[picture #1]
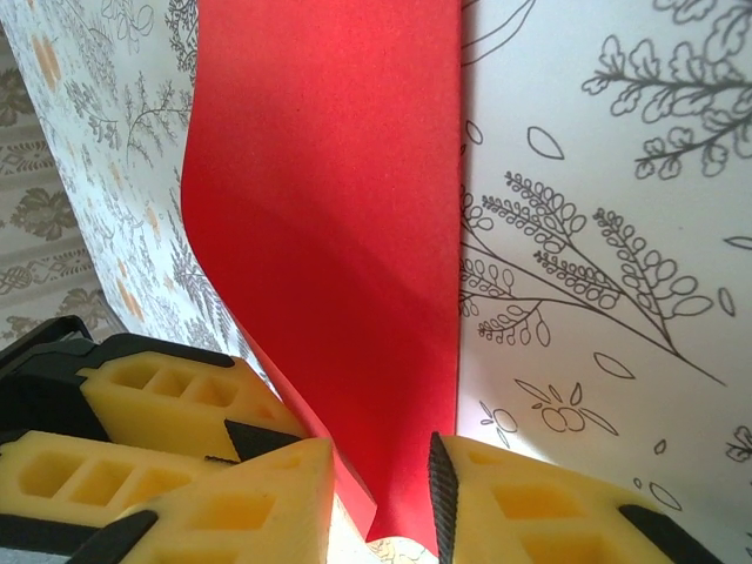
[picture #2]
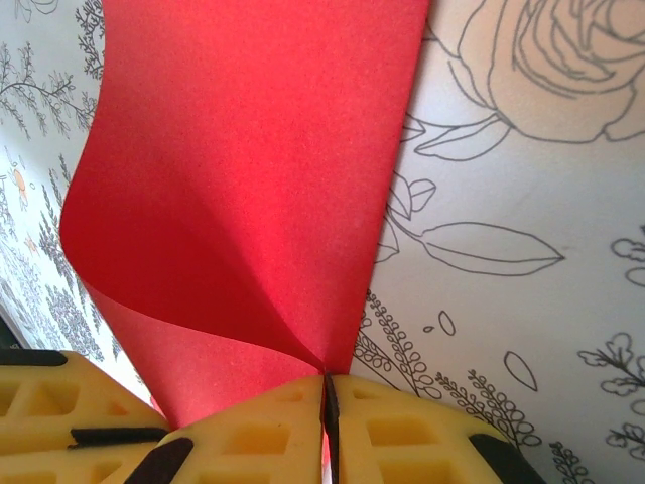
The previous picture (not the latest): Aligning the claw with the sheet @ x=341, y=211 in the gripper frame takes 0.010 m to the left and 0.040 m up.
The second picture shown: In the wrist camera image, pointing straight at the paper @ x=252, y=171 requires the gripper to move up.
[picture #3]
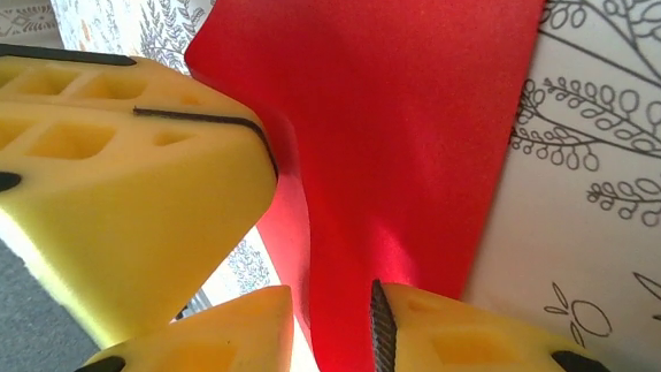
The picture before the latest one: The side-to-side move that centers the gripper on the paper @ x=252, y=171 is 0.017 m to the left.
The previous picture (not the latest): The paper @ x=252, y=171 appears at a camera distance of 0.085 m.
